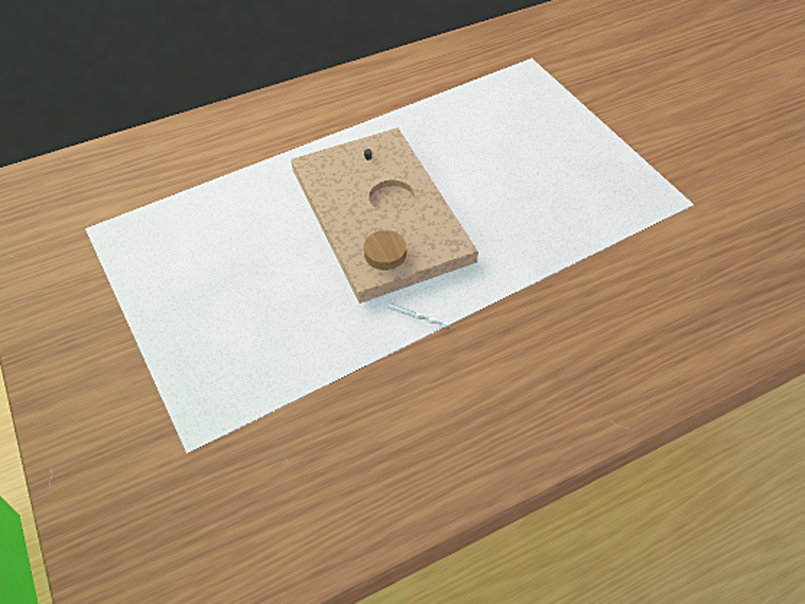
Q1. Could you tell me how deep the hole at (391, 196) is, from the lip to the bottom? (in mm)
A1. 8 mm

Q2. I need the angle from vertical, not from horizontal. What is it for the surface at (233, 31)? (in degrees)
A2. 0°

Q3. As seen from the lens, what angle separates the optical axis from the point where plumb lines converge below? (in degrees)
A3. 37°

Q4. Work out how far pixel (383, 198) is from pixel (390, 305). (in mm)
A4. 118 mm

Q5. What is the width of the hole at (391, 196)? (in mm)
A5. 41 mm

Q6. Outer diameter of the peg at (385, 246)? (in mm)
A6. 35 mm

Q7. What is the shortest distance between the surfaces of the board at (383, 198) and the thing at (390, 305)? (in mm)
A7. 11 mm

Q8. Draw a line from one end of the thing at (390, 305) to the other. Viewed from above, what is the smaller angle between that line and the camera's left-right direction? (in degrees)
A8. 24°

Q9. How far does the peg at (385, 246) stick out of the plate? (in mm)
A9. 10 mm

